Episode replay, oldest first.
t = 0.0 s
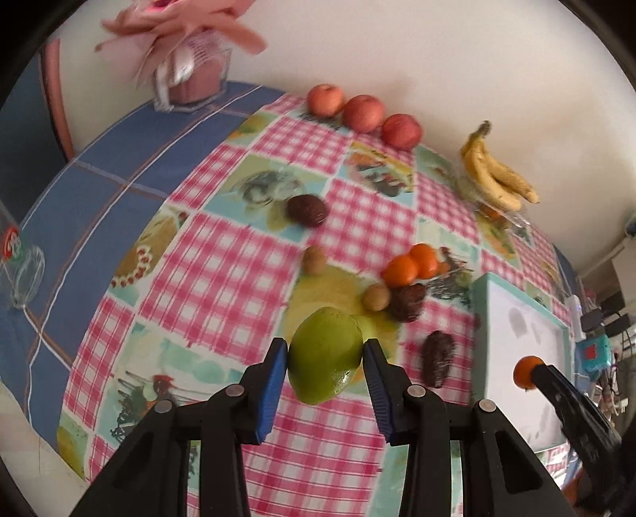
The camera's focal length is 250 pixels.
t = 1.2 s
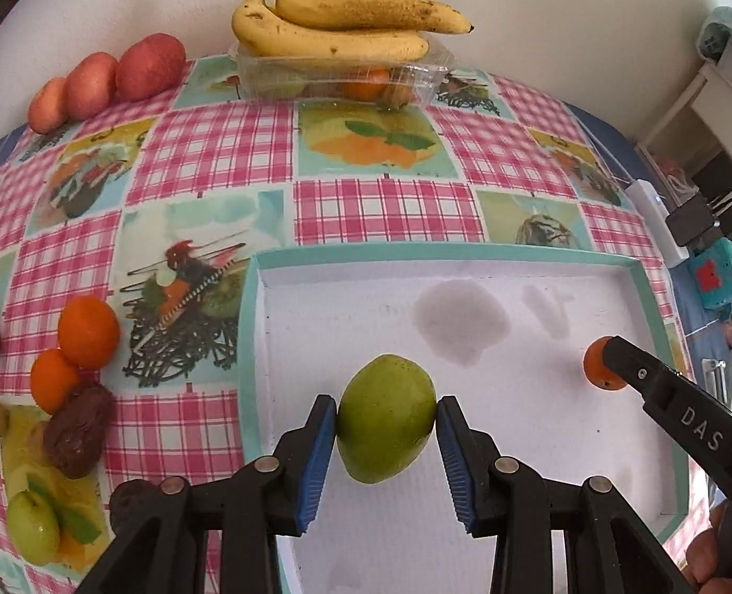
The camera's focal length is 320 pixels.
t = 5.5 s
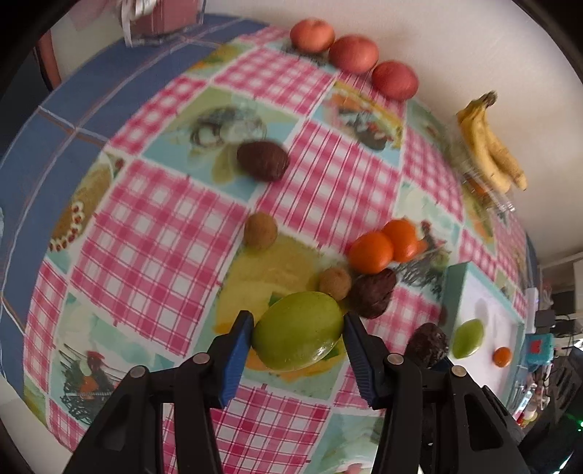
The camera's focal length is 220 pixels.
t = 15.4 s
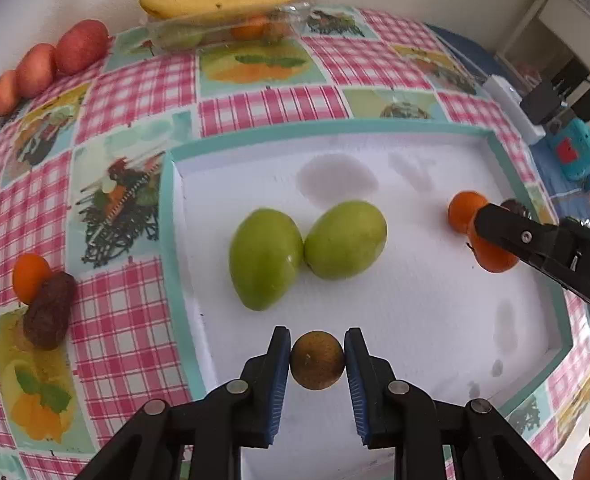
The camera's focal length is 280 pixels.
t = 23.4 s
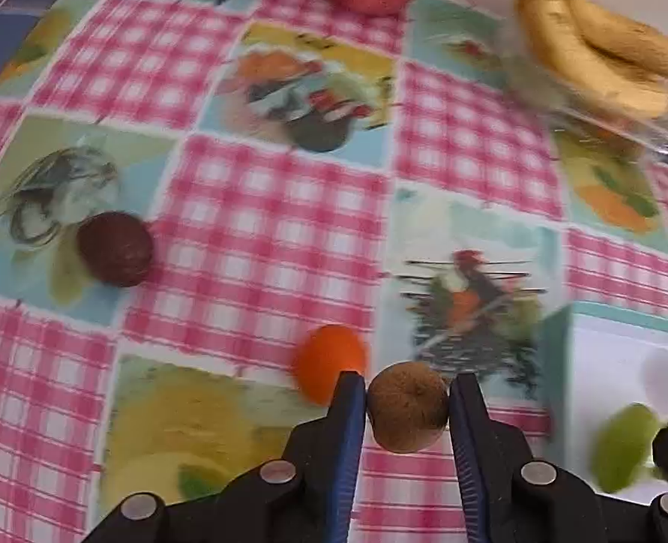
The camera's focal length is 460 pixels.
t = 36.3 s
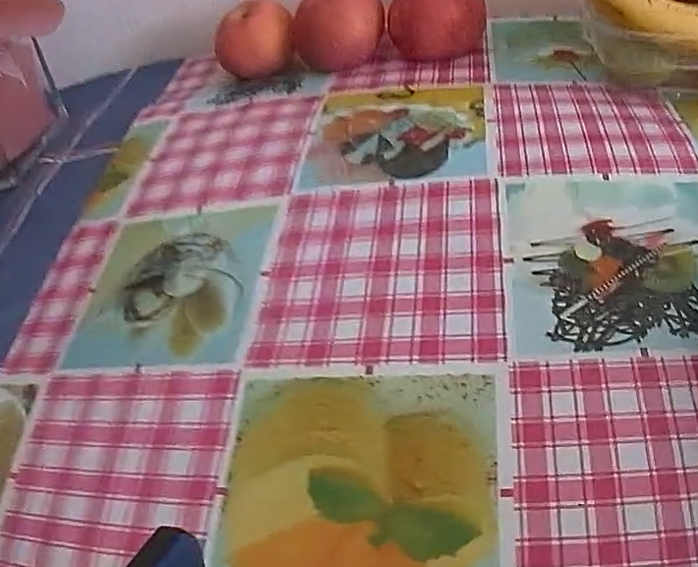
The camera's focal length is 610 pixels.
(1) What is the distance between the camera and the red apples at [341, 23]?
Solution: The camera is 44.3 cm from the red apples at [341, 23].
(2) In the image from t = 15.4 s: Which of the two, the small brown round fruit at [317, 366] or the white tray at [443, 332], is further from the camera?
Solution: My answer is the white tray.
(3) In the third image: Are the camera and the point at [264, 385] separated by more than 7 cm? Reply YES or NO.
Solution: YES.
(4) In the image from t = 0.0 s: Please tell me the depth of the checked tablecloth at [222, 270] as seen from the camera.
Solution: 21.1 cm from the camera.
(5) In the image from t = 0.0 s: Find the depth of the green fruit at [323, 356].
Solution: 10.5 cm or so.
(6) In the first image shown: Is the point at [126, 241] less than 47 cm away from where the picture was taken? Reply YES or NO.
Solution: YES.
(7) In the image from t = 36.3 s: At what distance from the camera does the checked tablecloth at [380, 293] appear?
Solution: Roughly 29.8 cm from the viewpoint.
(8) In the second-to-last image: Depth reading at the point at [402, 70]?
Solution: The point at [402, 70] sits about 31.5 cm away.
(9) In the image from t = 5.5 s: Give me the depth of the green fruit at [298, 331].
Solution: Around 10.2 cm.
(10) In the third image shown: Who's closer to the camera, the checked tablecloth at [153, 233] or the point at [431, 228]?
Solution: I'd say the checked tablecloth at [153, 233].
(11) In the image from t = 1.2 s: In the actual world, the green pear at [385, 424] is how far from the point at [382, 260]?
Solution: They're about 8.8 cm apart.
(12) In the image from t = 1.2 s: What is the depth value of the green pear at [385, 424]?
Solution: Close to 10.3 cm.
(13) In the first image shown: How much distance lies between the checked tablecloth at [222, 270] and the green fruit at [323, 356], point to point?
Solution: Roughly 14.7 cm.
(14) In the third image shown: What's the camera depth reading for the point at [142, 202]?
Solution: The camera is 14.6 cm from the point at [142, 202].
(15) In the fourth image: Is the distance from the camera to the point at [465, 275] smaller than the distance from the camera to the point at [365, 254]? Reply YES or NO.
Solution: NO.
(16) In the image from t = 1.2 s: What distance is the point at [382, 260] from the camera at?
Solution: 16.6 cm, roughly.
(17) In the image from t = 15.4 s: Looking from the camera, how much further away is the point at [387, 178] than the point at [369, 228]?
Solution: Roughly 5.8 cm.
